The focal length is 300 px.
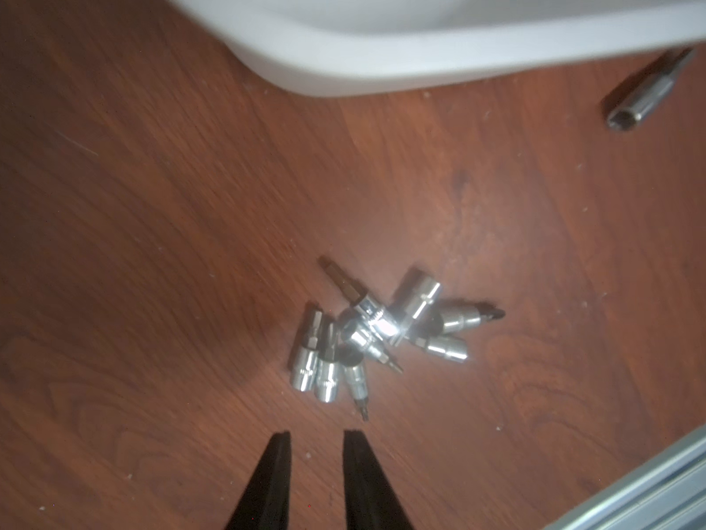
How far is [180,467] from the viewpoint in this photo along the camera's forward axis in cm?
13.8

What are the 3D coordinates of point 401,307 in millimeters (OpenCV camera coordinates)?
(21, 18, 139)

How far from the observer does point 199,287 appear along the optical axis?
0.393 feet

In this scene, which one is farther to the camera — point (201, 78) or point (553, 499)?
point (553, 499)

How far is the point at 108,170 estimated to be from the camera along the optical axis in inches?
4.04

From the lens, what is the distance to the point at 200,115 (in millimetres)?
105

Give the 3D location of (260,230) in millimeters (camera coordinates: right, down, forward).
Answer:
(-39, -13, 120)

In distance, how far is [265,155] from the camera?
114 millimetres

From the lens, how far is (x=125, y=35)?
9.5 centimetres

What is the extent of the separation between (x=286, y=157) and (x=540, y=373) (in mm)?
165

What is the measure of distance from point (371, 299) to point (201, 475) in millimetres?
121

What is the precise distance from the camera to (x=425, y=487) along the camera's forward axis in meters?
0.174

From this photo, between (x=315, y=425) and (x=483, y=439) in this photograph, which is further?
(x=483, y=439)

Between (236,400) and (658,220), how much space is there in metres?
0.215

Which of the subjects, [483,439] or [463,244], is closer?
[463,244]

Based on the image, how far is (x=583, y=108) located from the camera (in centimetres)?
13.6

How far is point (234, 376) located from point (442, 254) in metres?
0.109
